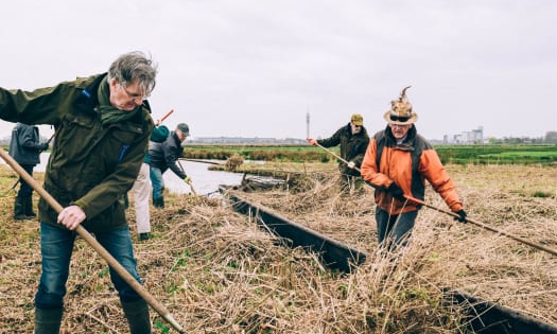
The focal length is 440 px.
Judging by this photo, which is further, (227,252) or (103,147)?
(227,252)

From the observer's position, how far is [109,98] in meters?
2.77

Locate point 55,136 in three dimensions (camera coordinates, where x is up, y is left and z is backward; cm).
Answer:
(19, 138, -282)

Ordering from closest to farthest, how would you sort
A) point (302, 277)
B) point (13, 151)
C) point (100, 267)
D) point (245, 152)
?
1. point (302, 277)
2. point (100, 267)
3. point (13, 151)
4. point (245, 152)

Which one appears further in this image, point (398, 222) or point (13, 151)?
point (13, 151)

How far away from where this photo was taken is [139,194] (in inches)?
249

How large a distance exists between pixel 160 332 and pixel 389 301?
6.09ft

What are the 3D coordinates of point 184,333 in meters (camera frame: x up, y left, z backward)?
(-1.08, 0.61, -2.86)

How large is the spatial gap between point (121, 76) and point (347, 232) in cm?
477

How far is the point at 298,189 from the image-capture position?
33.7ft

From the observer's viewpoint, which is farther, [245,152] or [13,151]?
[245,152]

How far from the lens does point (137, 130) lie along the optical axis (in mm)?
2862

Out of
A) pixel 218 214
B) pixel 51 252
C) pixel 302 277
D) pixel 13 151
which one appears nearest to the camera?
pixel 51 252

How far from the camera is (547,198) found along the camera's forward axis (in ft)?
26.8

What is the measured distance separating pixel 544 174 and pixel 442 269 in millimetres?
15332

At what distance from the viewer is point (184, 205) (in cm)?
828

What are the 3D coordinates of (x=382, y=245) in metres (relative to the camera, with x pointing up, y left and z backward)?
(-0.63, -0.84, -3.50)

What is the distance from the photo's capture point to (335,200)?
851cm

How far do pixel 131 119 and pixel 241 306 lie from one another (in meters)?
1.71

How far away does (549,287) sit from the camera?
424 centimetres

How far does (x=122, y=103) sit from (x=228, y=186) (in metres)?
7.91

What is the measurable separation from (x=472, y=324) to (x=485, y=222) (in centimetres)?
465

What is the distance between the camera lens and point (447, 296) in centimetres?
299
